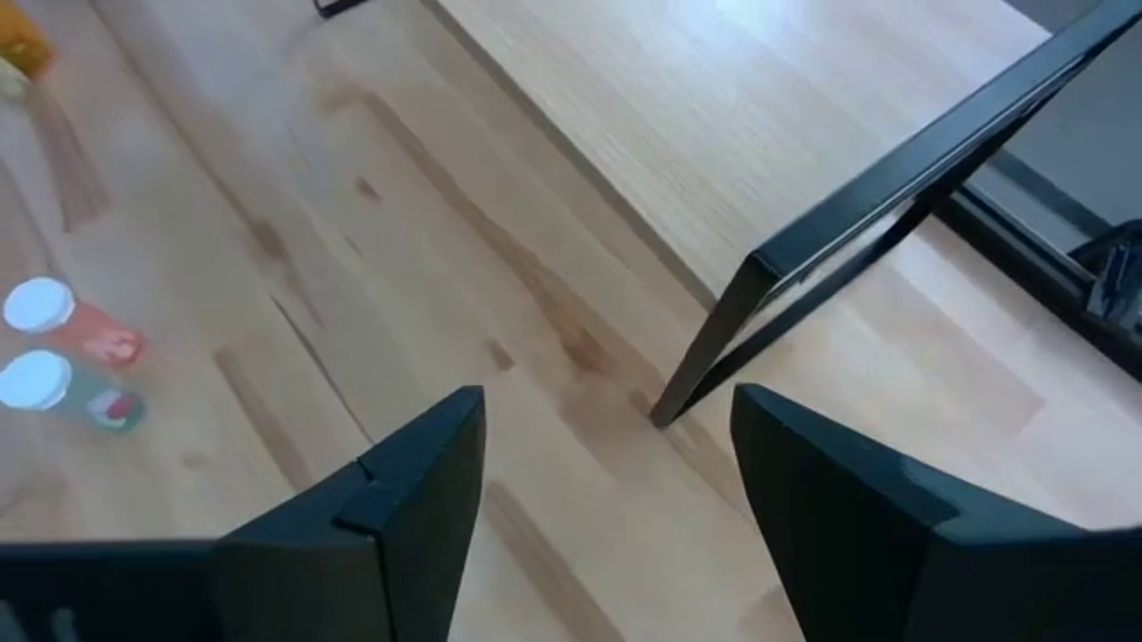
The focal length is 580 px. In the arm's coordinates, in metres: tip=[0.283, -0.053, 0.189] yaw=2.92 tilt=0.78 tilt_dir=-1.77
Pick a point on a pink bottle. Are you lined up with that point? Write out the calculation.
Pink bottle: at (45, 311)
Where the gripper would land if it went straight down: (596, 514)
Error right in the image ≈ -0.255 m
Error up in the image ≈ 0.082 m
Image right, in the arm's axes = (cos(yaw), sin(yaw)) = (cos(2.92), sin(2.92)) = (-0.976, 0.220)
Image up, in the arm's axes = (-sin(yaw), cos(yaw)) = (-0.220, -0.976)
Move = error right · image right + error up · image up = -0.255 · (-0.976, 0.220) + 0.082 · (-0.220, -0.976) = (0.231, -0.136) m
New position = tip + move = (0.283, -0.053) + (0.231, -0.136) = (0.514, -0.189) m
Distance to move = √(0.231² + (-0.136)²) = 0.268 m
Lined up (within 0.02 m)? 0.268 ≥ 0.02, so no
